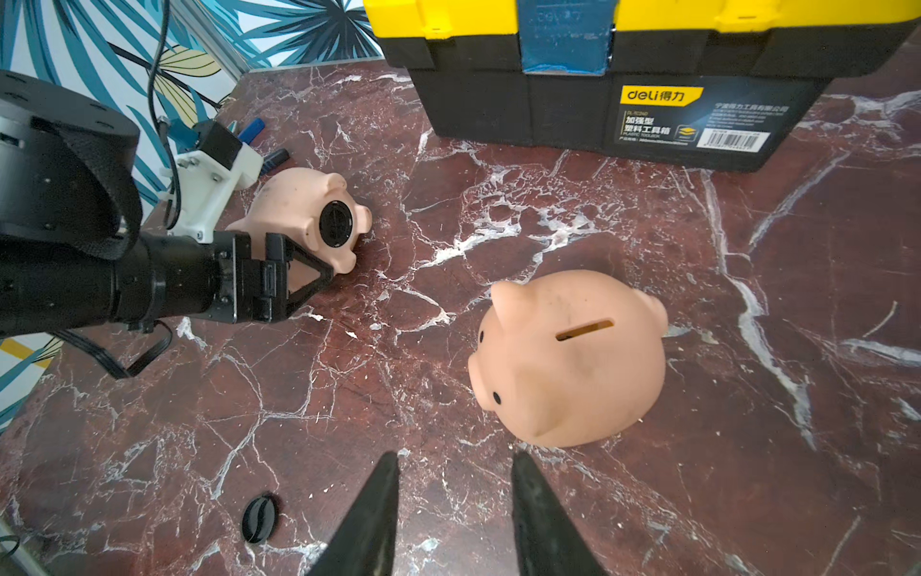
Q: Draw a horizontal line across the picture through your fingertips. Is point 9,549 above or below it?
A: below
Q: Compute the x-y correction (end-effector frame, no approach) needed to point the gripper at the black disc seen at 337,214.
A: left: 11.8 cm / up: 0.1 cm
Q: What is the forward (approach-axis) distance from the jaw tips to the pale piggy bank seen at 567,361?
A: around 7.7 cm
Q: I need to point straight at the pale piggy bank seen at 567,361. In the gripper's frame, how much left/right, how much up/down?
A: right: 6.1 cm / down: 2.5 cm
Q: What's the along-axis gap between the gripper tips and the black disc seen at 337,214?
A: around 25.5 cm
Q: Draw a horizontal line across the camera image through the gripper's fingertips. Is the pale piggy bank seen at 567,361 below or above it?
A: above
